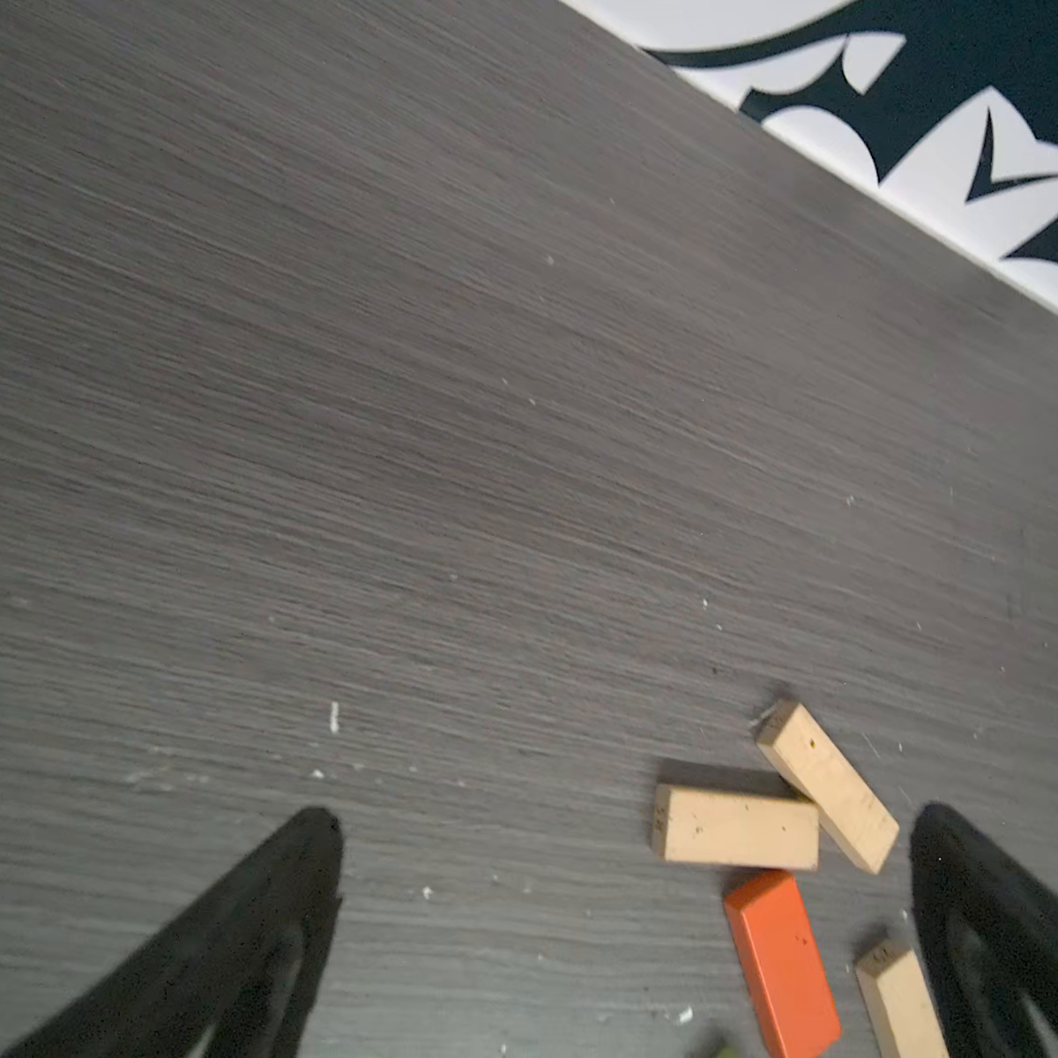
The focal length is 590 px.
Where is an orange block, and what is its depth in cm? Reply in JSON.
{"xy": [764, 905], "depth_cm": 24.9}
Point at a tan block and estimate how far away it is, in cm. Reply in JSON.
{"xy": [888, 972], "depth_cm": 26.5}
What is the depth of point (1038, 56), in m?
0.376
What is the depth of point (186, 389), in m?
0.226
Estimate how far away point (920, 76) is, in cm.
39.3
